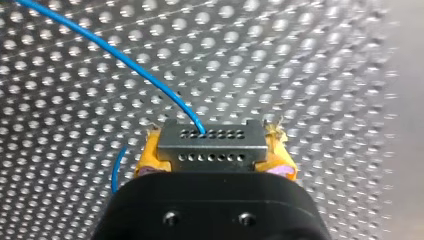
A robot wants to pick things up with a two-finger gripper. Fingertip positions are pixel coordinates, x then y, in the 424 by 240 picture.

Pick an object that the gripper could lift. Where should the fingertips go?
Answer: [[97, 156], [138, 175]]

